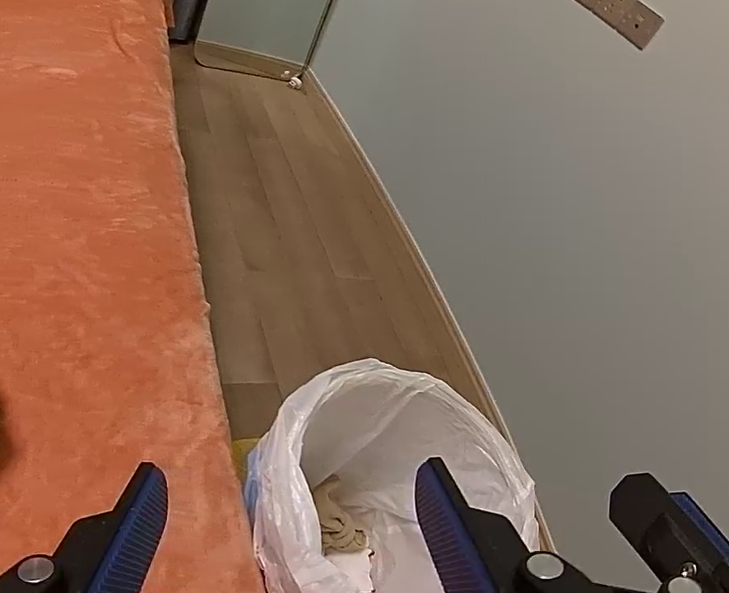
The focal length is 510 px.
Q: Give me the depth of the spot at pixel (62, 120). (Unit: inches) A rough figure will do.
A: About 20 in.
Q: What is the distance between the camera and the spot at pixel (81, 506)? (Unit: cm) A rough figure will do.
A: About 27 cm.
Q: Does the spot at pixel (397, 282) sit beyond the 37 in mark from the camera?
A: Yes.
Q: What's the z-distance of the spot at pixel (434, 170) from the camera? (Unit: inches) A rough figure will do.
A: About 55 in.
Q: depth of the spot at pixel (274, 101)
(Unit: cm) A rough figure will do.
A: About 182 cm.
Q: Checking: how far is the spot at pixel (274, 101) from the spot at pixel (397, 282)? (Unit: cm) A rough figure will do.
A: About 92 cm.
